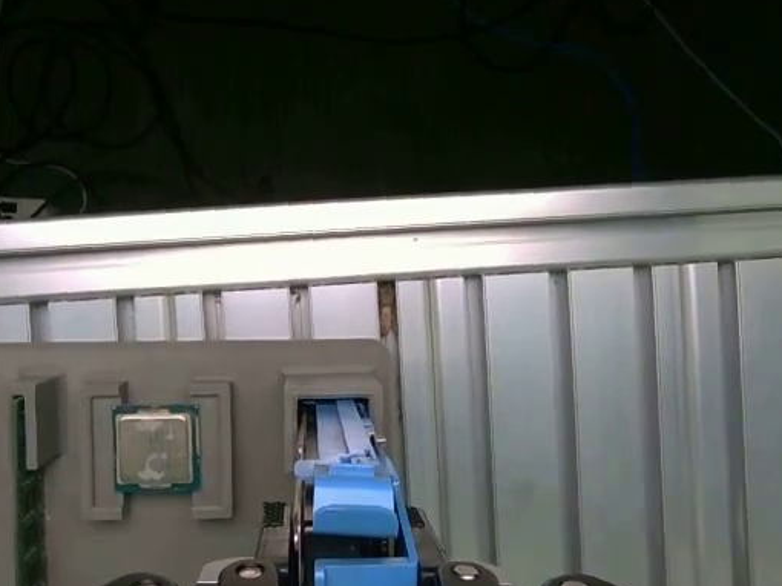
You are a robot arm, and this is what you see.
Would the processor chip make it through a 20 mm-wide passage? Write 1 for yes and 0 for no. -> 0
Of the grey fixture tray and the disk, which lies nearer to the camera? Answer in a sentence. -> Of the grey fixture tray and the disk, the one in front from the camera's view is the disk.
